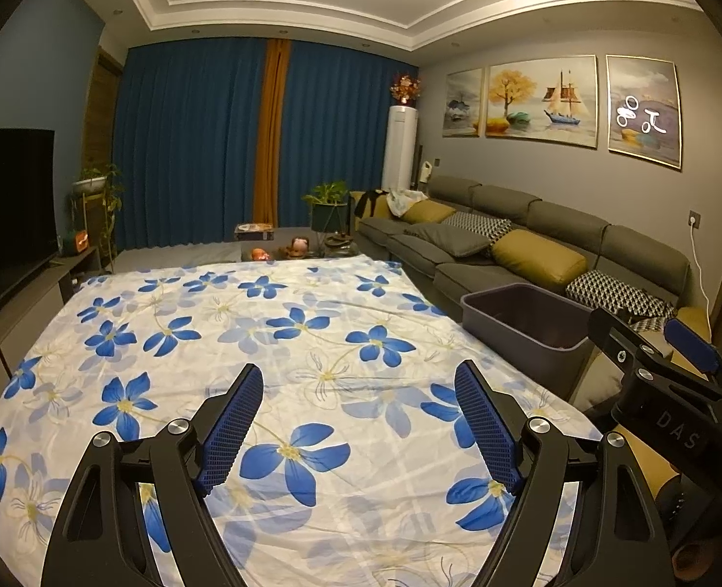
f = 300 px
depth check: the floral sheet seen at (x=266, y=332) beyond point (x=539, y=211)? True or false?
false

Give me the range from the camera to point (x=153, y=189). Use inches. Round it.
99 in

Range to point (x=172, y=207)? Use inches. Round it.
106 in

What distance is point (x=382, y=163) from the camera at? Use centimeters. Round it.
350 cm

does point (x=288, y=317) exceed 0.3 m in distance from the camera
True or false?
true

